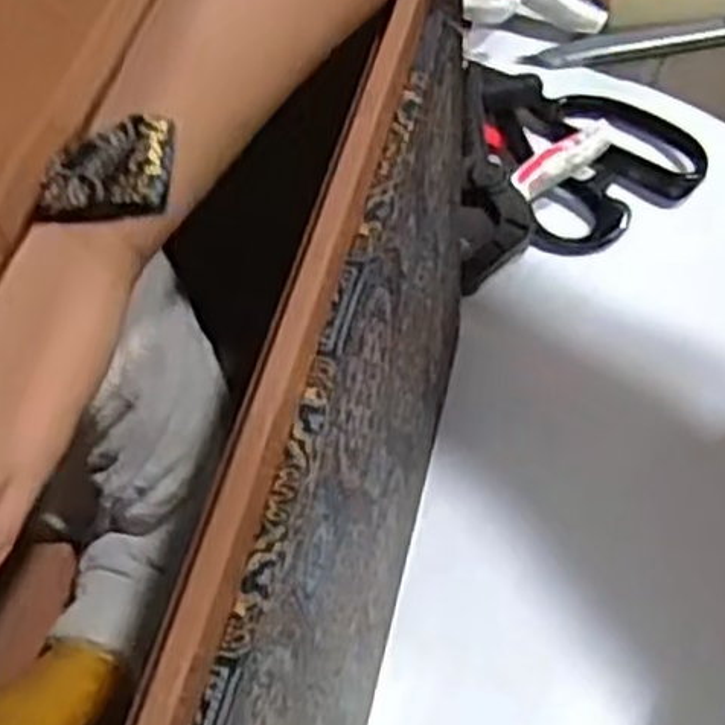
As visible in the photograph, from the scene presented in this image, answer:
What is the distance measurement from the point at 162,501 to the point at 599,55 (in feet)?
1.245

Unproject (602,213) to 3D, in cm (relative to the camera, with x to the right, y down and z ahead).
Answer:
(11.8, -7.3, 50.5)

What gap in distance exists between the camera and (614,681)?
1.261ft

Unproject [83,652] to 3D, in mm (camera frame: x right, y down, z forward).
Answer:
(-80, 84, 315)

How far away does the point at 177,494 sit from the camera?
1.109ft

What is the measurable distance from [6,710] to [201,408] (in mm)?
101

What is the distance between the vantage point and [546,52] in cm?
58.4

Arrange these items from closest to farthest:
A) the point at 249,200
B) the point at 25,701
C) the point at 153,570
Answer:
the point at 25,701
the point at 153,570
the point at 249,200

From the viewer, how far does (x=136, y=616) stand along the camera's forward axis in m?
0.325

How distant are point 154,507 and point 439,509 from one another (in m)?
0.129

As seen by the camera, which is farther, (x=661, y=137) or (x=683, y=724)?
(x=661, y=137)

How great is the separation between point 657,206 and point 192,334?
272 mm

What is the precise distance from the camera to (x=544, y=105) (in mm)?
542

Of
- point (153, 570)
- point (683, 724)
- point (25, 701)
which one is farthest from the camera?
point (683, 724)

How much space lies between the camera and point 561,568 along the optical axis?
16.14 inches

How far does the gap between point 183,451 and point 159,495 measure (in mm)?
15

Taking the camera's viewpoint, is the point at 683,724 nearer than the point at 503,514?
Yes

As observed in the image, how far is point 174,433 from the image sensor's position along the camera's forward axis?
13.10 inches

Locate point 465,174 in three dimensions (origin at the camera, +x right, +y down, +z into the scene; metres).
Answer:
(0.048, -0.088, 0.489)

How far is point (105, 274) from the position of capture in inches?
10.69

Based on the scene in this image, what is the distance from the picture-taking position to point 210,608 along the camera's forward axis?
19.4 cm

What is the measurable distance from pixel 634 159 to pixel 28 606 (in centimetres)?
33.9

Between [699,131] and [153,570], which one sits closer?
[153,570]
